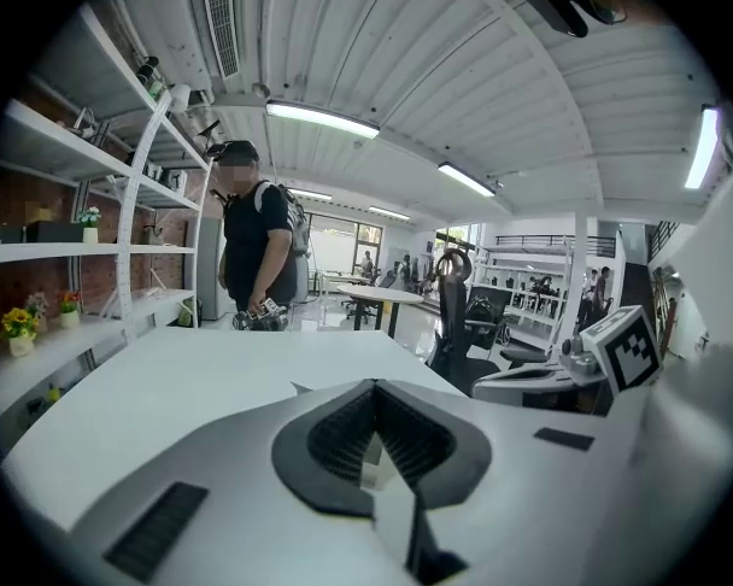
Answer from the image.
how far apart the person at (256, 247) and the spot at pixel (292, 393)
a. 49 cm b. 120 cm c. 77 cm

c.

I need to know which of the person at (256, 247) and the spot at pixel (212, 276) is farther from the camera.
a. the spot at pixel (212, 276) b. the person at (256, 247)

a.

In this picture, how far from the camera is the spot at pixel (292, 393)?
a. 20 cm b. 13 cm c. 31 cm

c.

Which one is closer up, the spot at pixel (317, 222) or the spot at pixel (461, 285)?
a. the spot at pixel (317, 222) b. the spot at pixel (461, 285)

b.

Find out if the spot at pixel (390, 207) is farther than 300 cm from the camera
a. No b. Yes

b.

